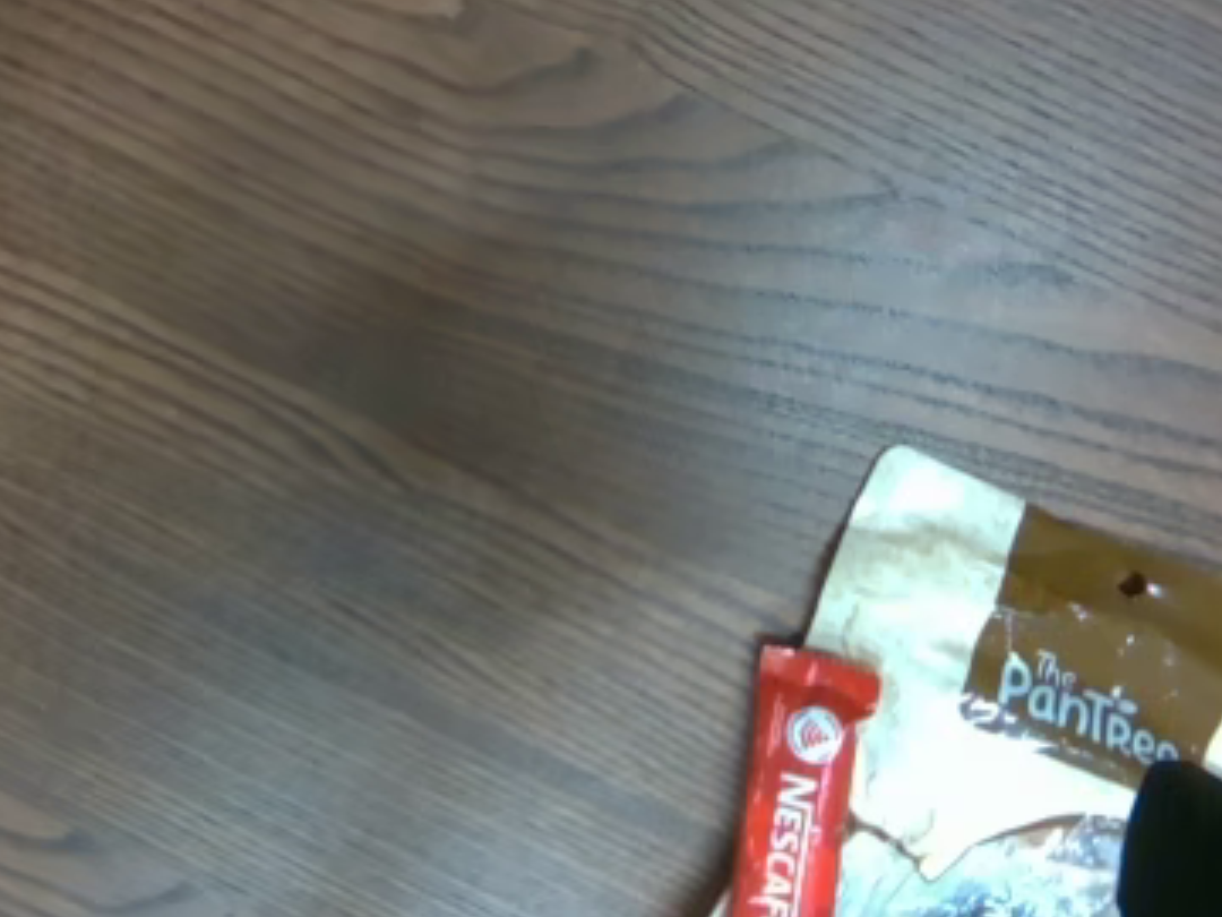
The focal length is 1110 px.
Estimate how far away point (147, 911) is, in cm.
35.1
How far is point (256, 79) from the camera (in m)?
0.32
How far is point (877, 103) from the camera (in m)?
0.30
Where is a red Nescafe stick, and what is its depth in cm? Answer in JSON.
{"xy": [812, 687], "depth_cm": 30.9}
